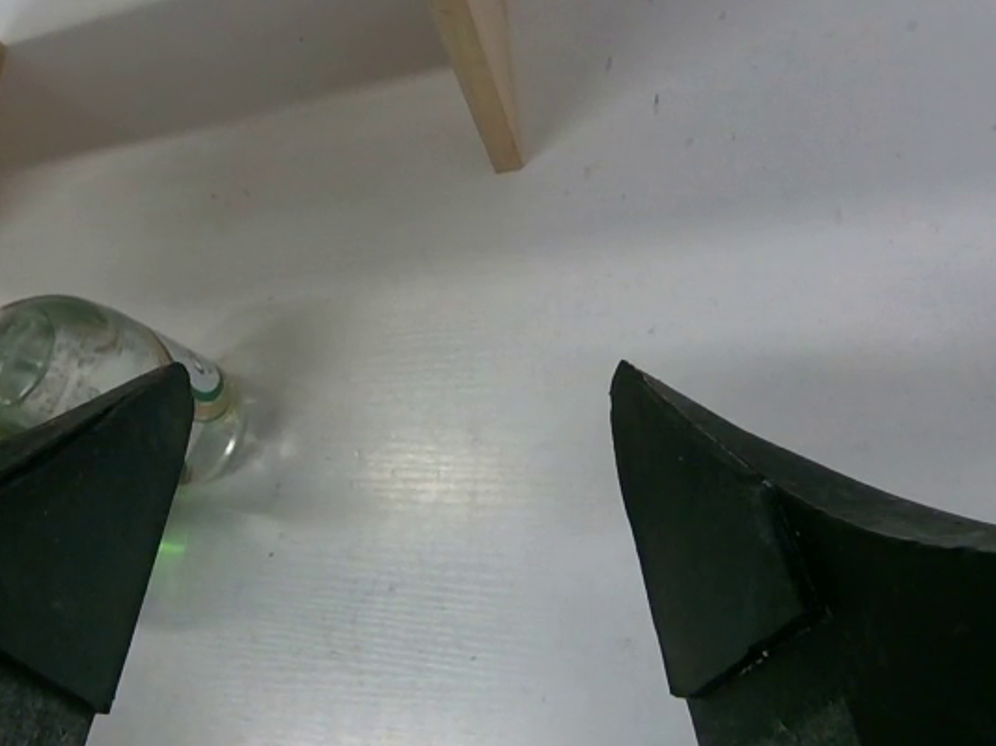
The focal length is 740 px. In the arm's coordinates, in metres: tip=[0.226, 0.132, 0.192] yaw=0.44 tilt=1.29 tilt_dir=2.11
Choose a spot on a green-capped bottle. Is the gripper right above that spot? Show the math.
Green-capped bottle: pixel (32, 359)
Spot straight below the gripper: (555, 501)
Gap right in the picture ~ -0.159 m
Gap up in the picture ~ 0.037 m
Picture right, in the arm's axes = (cos(yaw), sin(yaw)) = (cos(0.44), sin(0.44)) = (0.905, 0.426)
Picture up, in the arm's axes = (-sin(yaw), cos(yaw)) = (-0.426, 0.905)
Move = gap right * picture right + gap up * picture up = -0.159 * (0.905, 0.426) + 0.037 * (-0.426, 0.905) = (-0.160, -0.034) m
Target = tip + move = (0.226, 0.132) + (-0.160, -0.034) = (0.066, 0.098) m
Distance to move = sqrt((-0.160)**2 + (-0.034)**2) = 0.164 m
Lined up (within 0.02 m)? 0.164 >= 0.02, so no
